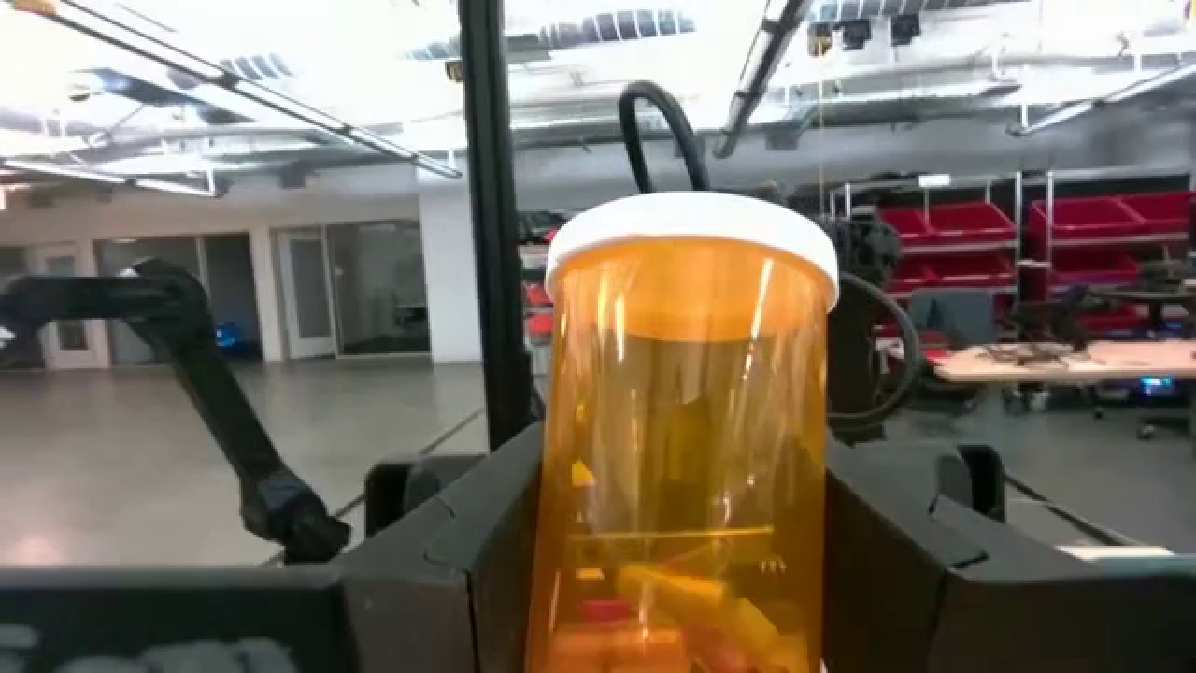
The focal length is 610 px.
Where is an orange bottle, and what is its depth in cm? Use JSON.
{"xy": [683, 466], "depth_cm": 7.6}
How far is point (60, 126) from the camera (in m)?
4.207
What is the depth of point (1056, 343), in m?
2.518
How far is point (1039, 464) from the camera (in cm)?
302.6
